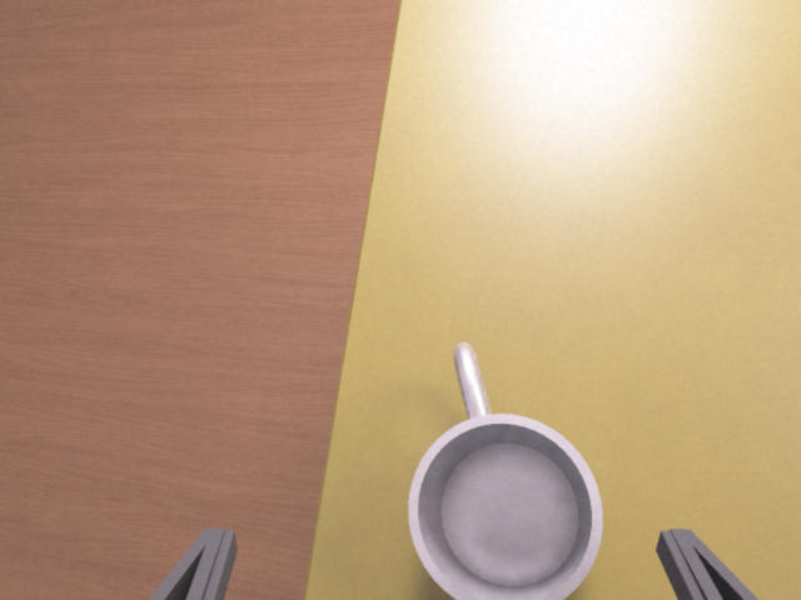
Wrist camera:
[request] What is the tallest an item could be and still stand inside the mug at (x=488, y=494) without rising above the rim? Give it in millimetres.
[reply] 62 millimeters
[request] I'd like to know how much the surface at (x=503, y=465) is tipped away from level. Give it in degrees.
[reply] 0 degrees
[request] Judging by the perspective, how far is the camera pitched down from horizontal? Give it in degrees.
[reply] 68 degrees
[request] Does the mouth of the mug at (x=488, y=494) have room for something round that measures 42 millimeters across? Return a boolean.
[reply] true
